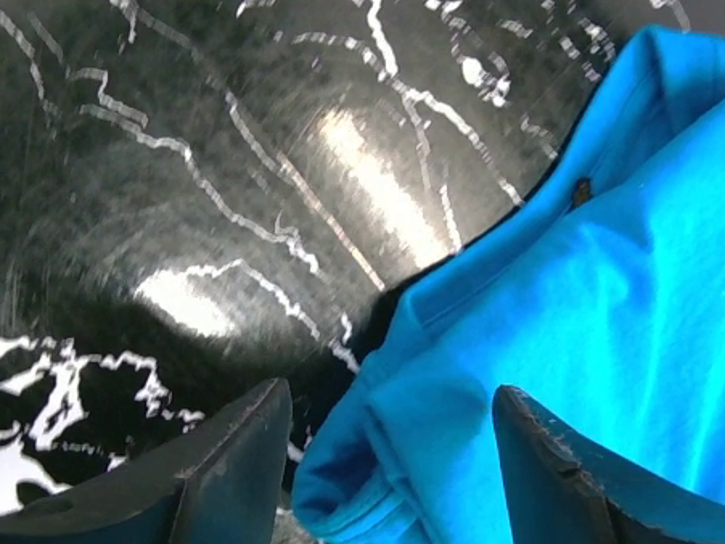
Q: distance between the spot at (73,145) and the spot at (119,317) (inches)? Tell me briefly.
Around 1.5 in.
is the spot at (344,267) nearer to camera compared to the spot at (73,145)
No
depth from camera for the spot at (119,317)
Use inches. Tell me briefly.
5.8 in or so.
